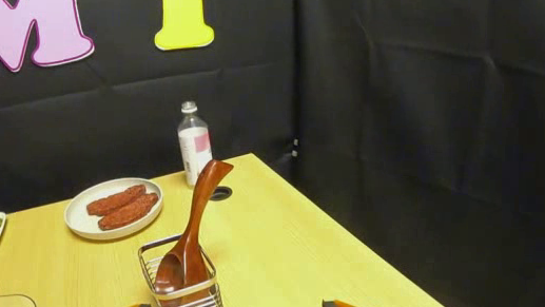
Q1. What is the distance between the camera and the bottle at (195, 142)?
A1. Approximately 67.1 cm.

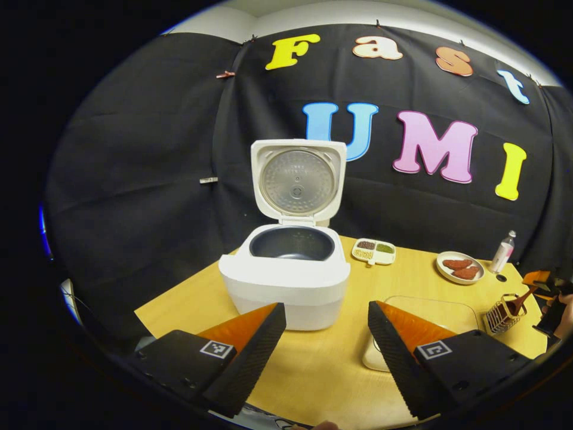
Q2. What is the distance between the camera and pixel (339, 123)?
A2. Approximately 70.9 cm.

